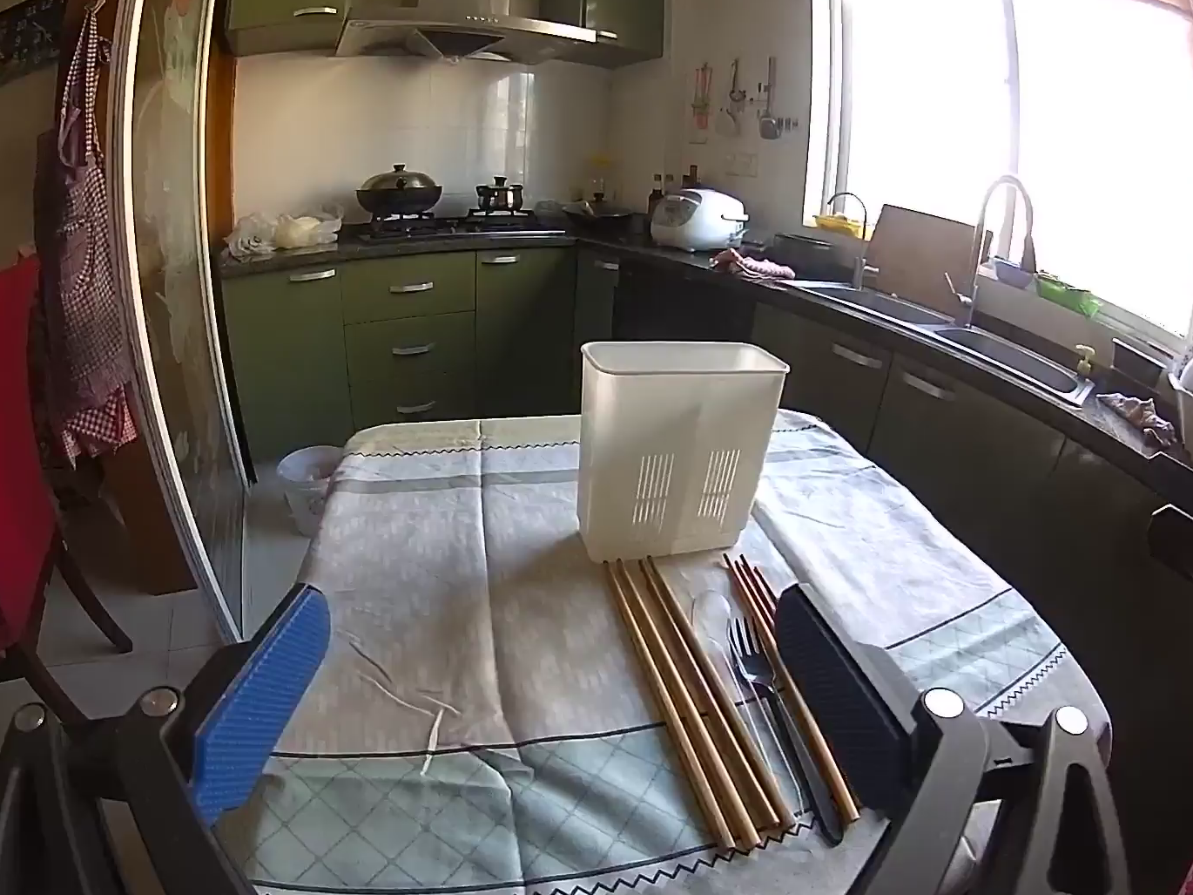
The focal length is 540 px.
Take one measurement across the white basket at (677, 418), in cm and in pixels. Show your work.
Actual span ~ 16.3 cm
Opposite edges: (679, 552), (685, 342)
Span in the image = sqrt((685 - 679)**2 + (552 - 342)**2) = 210 px
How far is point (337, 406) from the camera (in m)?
1.77
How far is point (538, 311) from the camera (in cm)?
195.3
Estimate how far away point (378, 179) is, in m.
1.68
